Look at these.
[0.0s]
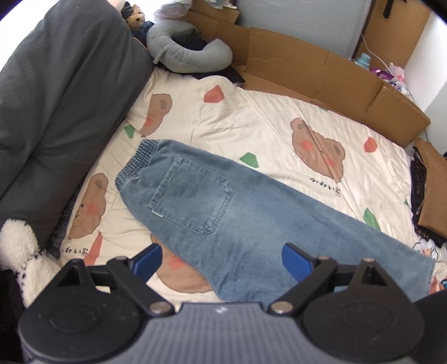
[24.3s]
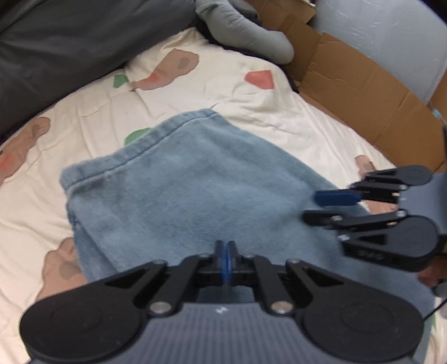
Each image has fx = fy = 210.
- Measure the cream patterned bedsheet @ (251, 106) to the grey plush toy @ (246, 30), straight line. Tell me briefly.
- About 0.207 m apart.
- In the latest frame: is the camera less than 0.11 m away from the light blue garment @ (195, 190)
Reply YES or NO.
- NO
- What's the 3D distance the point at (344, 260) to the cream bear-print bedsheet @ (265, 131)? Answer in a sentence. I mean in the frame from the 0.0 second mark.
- It's about 0.441 m.
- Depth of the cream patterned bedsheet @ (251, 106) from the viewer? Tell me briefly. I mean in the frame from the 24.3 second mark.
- Roughly 0.342 m.
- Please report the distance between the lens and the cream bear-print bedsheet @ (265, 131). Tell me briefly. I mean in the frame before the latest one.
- Close to 0.610 m.
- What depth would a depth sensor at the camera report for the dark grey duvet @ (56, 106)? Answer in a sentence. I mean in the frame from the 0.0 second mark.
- The depth is 0.359 m.
